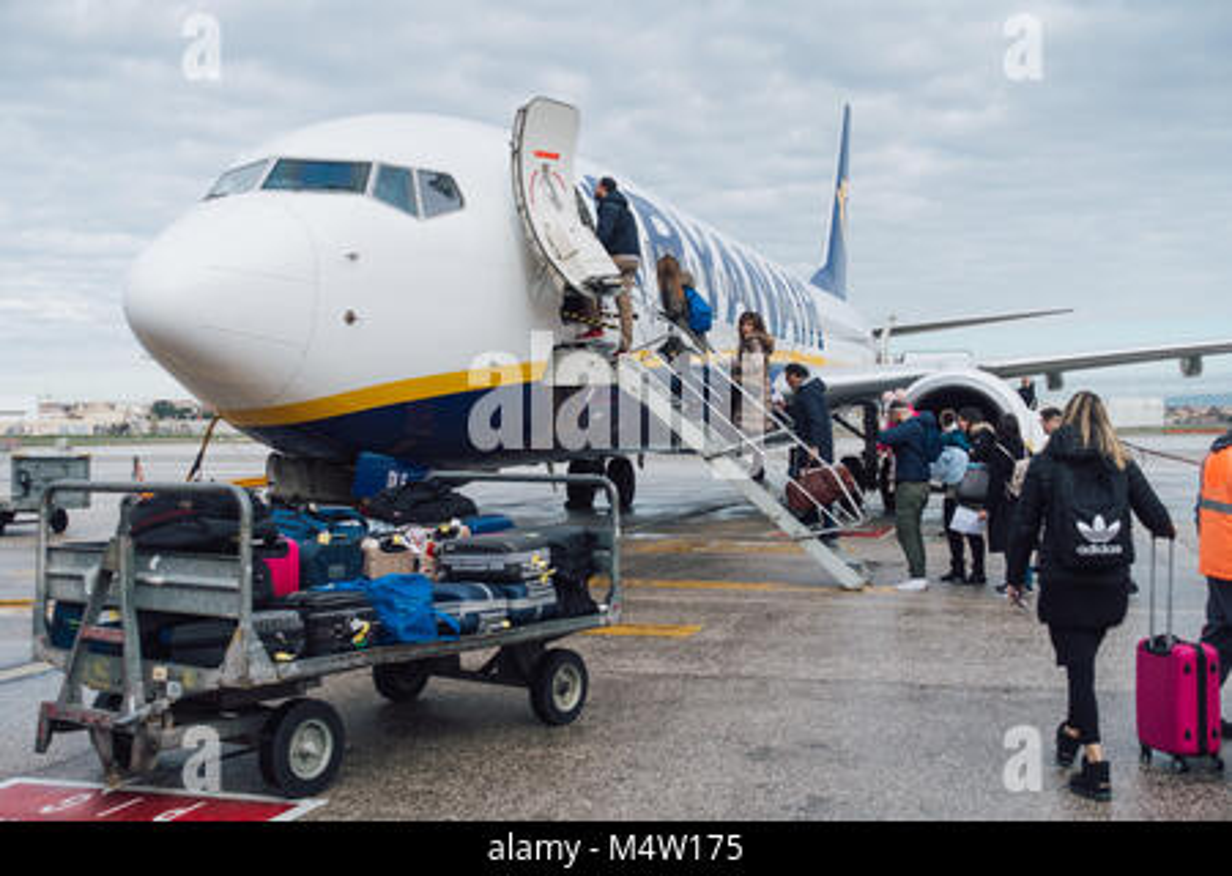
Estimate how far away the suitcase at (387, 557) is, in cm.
562.5
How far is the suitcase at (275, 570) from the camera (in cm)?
507.4
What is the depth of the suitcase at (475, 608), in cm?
509.8
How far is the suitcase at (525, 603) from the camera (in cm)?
534.0
